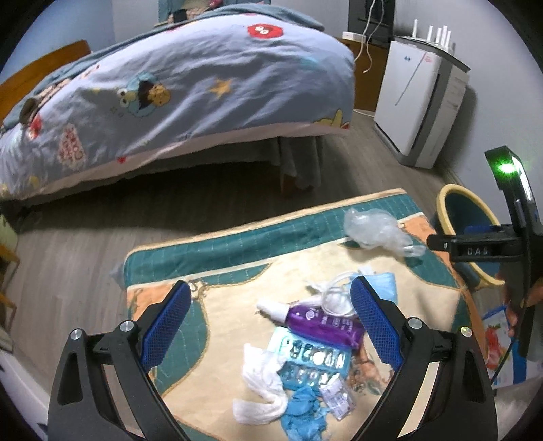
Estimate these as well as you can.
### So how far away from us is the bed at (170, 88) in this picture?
Approx. 34.9 centimeters

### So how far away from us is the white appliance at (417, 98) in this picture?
Approx. 59.0 centimeters

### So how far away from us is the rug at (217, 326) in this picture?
Approx. 22.2 centimeters

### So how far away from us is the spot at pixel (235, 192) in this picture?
Approx. 67.3 centimeters

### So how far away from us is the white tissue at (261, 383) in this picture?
Approx. 16.9 centimeters

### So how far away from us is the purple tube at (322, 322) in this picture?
Approx. 20.2 centimeters

